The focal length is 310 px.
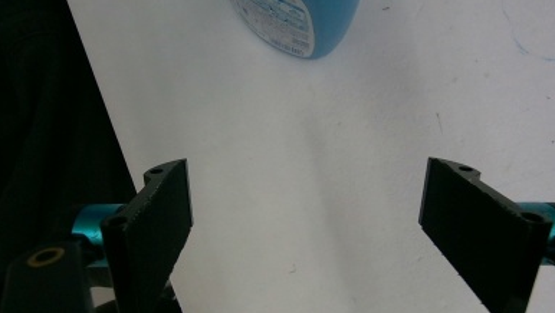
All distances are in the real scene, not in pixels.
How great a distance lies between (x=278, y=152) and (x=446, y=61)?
0.138 m

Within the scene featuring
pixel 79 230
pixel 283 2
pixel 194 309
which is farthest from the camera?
pixel 194 309

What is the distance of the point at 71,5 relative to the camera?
24.1 cm

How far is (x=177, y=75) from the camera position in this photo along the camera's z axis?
9.40 inches

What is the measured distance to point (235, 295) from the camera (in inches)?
9.84

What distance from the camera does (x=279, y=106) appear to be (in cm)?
23.5

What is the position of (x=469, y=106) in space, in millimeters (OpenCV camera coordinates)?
(138, -36, 226)

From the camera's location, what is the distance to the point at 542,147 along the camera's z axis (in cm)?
22.5

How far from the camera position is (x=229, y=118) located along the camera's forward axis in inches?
9.39

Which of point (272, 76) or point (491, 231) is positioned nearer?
point (491, 231)

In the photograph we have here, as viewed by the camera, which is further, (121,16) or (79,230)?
(121,16)

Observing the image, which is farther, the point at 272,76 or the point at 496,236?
the point at 272,76

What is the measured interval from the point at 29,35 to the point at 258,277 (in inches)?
10.00

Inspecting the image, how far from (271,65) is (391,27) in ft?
0.297

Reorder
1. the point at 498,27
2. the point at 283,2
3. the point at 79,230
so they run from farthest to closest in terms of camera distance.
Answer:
1. the point at 498,27
2. the point at 283,2
3. the point at 79,230

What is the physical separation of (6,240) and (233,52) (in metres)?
0.222

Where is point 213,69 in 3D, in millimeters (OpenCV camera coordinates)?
(-49, -66, 236)

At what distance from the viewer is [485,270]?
0.077 meters

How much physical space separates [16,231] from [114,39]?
0.542 feet

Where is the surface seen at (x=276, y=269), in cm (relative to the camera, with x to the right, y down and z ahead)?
(-0.1, 8.9, 24.6)

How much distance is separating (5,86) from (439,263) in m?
0.355

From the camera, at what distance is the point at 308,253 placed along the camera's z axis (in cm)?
24.3

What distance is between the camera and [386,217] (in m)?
0.237
